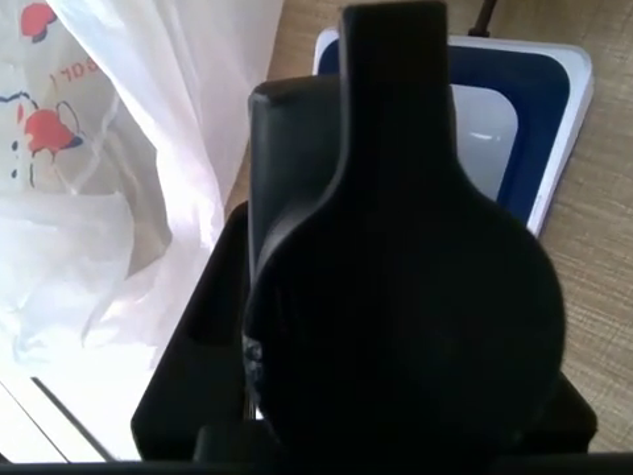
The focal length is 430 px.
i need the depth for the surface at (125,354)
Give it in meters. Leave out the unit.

0.254

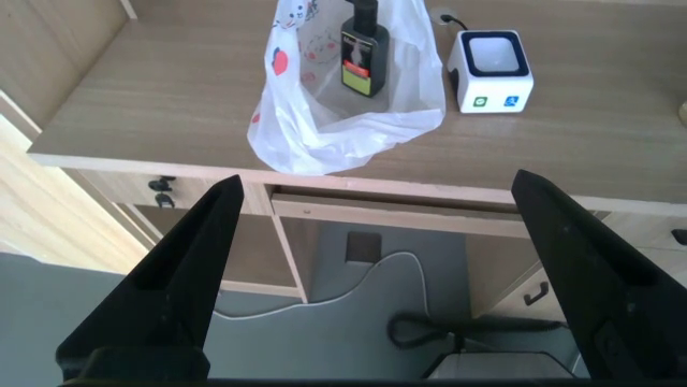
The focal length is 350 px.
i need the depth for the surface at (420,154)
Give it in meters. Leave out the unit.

0.492

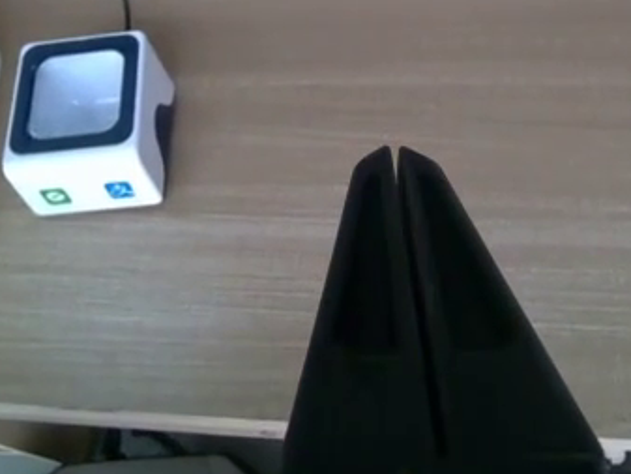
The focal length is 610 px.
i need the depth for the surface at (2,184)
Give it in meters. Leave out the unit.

0.472

